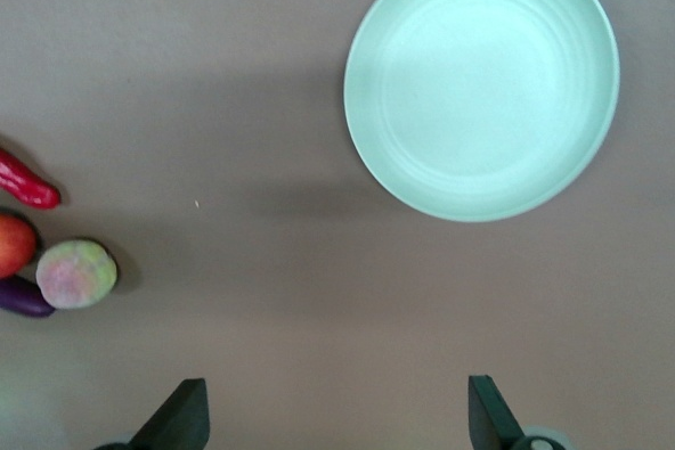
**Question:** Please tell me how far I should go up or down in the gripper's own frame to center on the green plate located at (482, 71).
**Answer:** 16.6 centimeters up

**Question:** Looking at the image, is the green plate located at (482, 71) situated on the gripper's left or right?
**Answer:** right

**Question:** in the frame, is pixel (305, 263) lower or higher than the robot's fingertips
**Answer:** higher

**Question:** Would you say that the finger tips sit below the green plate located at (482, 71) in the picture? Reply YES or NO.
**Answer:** YES

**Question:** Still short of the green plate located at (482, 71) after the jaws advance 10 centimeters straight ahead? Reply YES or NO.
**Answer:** YES

